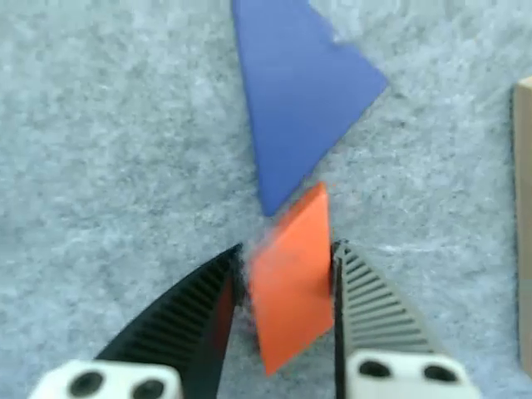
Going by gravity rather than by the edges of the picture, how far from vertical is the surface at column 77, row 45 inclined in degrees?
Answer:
90 deg
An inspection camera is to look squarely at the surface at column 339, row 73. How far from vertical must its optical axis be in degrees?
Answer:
7 deg
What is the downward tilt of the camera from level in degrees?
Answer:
65 deg
